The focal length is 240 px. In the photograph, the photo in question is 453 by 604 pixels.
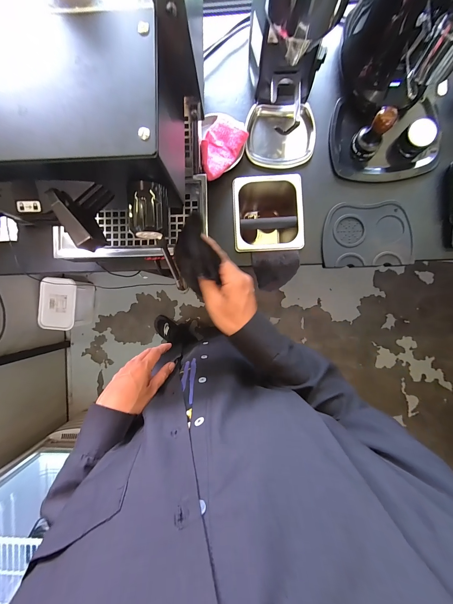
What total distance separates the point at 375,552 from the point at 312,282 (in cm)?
136.4

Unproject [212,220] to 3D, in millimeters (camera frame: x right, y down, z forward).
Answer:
(-35, -202, 598)

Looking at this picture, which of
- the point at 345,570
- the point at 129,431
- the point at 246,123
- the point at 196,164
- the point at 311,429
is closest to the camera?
the point at 345,570

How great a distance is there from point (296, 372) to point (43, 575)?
1.056 feet

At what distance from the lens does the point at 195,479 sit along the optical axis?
0.666 ft

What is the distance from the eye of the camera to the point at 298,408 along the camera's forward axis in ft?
0.911

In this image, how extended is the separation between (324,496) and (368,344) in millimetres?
1514

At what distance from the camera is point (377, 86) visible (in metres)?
0.518

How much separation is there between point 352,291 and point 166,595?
1523 mm

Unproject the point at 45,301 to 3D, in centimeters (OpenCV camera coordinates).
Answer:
(-102.5, -0.5, 135.8)

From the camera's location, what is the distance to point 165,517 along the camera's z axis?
179 millimetres

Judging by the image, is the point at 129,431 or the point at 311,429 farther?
the point at 129,431

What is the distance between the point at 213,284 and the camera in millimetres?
345

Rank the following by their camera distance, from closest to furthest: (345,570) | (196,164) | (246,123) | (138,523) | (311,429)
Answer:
(345,570) < (138,523) < (311,429) < (196,164) < (246,123)

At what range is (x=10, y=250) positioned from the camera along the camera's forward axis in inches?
23.53

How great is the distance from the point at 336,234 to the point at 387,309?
1.150 meters

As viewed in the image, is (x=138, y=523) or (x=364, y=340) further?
(x=364, y=340)

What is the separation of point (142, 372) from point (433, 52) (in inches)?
27.32

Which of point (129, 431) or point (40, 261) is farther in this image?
point (40, 261)

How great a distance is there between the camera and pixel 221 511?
0.174 meters

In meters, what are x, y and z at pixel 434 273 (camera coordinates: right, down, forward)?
(1.197, -0.165, 1.382)

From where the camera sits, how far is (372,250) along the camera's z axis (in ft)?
1.811

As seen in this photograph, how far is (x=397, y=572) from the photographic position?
0.145 metres
